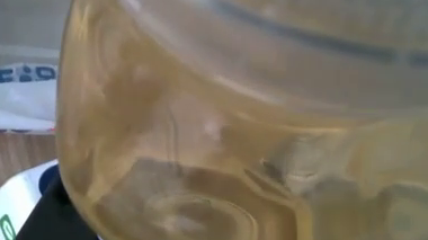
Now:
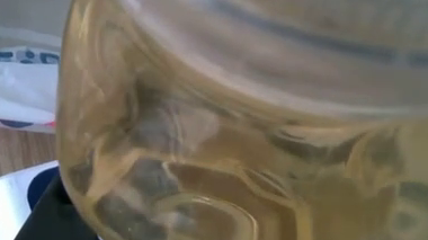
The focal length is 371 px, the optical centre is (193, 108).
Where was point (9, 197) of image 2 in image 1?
[25, 188]
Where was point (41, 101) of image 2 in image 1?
[42, 113]
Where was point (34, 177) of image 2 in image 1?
[43, 172]
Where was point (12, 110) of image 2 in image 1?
[20, 122]
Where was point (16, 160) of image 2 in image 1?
[24, 158]
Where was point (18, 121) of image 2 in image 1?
[25, 129]
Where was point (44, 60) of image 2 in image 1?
[39, 73]
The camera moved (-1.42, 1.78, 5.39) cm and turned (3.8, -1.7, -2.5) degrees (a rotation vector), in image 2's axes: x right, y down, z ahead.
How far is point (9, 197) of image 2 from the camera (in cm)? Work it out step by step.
Match in image 1: (25, 188)
Lens distortion: small
Without the rotation = (25, 188) rotated by (-3.8, 1.7, 2.5) degrees = (32, 206)
Disparity in x = 32 − 9 = 23 px
Pixels from centre = 32 − 193 = -161 px
Depth = (focal length × move right − pixels from centre × move ahead) ÷ disparity = (371 × (-1.42) − (-161) × 5.39) ÷ 23 = (-526.82 − (-867.79)) ÷ 23 = 340.97 ÷ 23 = 14.8 cm
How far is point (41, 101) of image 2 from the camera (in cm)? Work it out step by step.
Match in image 1: (42, 113)
Lens distortion: small
Without the rotation = (42, 113) rotated by (-3.8, 1.7, 2.5) degrees = (54, 131)
Disparity in y = 131 − 101 = 30 px
Pixels from centre = 131 − 108 = 23 px
Depth = (focal length × move down − pixels from centre × move ahead) ÷ disparity = (371 × 1.78 − 23 × 5.39) ÷ 30 = (660.38 − 123.97) ÷ 30 = 536.41 ÷ 30 = 17.9 cm
